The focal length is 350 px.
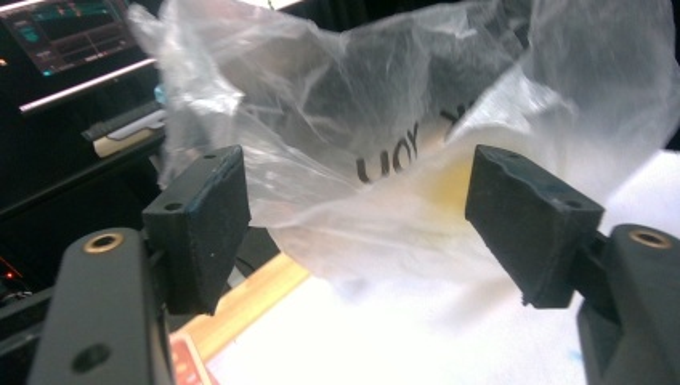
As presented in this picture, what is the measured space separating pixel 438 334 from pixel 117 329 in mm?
320

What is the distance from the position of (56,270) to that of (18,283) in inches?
5.99

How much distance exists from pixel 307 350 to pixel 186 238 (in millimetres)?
316

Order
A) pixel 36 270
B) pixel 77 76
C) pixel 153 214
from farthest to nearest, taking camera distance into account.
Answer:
pixel 36 270 > pixel 77 76 > pixel 153 214

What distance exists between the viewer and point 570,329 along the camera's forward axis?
29.3 centimetres

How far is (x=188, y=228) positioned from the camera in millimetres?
74

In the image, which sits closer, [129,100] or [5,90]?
[5,90]

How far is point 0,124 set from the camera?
1361 millimetres

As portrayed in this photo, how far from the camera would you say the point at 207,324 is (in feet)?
1.441

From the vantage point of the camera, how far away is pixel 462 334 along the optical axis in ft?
1.042

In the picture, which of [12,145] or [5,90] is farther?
[12,145]

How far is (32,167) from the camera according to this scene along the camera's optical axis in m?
1.456

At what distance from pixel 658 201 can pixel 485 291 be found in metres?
0.223

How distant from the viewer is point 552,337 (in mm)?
292

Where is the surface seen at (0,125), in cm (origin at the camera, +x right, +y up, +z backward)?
(-133.6, 26.5, -136.2)

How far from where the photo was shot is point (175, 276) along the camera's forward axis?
0.078 metres

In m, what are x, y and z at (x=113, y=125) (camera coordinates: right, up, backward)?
(-0.771, 0.228, -1.172)
